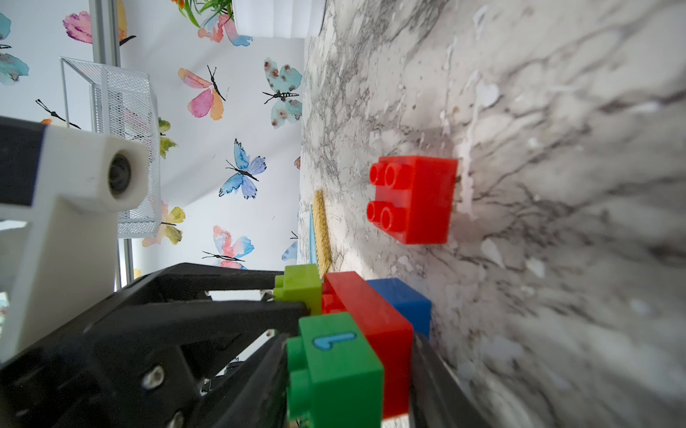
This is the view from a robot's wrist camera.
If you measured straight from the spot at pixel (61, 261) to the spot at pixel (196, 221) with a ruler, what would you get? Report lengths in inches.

23.7 inches

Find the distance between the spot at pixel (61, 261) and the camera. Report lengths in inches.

3.3 inches

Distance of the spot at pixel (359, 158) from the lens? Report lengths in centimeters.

19.2 centimeters

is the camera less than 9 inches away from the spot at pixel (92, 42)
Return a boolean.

false

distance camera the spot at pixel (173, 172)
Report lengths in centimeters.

58.1 centimeters

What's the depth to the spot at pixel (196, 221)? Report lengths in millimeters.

616 millimeters

